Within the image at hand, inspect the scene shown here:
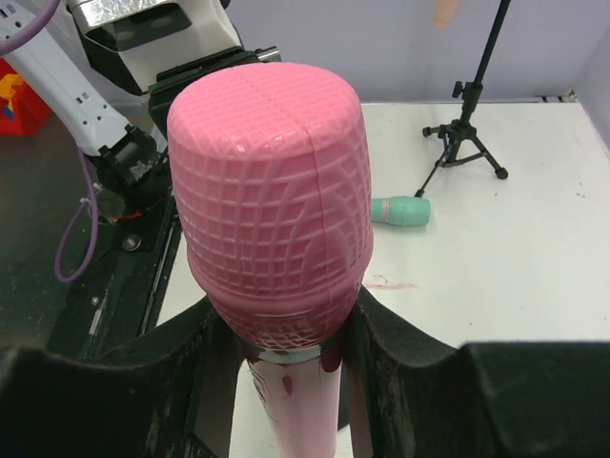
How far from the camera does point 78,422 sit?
4.3cm

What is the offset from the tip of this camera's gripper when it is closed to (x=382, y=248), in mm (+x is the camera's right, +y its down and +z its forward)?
(119, 7, 413)

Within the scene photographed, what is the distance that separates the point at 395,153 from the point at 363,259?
61.7 cm

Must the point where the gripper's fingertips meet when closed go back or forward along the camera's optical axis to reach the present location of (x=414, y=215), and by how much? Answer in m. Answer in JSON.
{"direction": "forward", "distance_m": 0.402}

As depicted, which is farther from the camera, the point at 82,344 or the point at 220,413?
the point at 82,344

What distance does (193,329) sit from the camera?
3.49 inches

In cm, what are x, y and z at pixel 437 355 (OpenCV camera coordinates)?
(2.3, 2.2, 6.7)

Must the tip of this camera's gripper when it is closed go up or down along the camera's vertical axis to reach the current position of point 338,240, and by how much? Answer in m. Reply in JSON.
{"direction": "up", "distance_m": 0.018}

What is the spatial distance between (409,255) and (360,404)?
1.621 feet

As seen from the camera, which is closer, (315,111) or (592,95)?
(315,111)

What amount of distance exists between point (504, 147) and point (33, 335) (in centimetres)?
80.2

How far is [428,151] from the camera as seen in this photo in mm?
660

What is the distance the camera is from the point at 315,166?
6.1 cm

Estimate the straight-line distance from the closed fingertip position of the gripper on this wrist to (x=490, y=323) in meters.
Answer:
0.433

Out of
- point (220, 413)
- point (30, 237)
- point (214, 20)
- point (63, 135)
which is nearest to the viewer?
point (220, 413)

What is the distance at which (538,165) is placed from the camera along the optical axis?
2.059ft

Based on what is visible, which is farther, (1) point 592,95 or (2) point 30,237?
(1) point 592,95

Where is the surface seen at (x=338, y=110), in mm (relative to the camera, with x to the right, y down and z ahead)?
(5, -20, 63)

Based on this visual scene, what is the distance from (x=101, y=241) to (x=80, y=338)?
0.518 feet

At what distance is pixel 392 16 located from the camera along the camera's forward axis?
642 millimetres

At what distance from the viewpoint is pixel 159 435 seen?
62 millimetres

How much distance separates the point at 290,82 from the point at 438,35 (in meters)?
0.717

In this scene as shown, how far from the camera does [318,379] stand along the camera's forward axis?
0.114m

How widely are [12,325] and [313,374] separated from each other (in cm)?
60.7

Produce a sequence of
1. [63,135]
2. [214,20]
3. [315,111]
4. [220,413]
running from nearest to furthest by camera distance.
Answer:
1. [315,111]
2. [220,413]
3. [214,20]
4. [63,135]

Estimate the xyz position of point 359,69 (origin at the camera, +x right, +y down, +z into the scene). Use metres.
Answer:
(0.102, -0.316, 0.730)

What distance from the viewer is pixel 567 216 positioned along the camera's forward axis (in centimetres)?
57.1
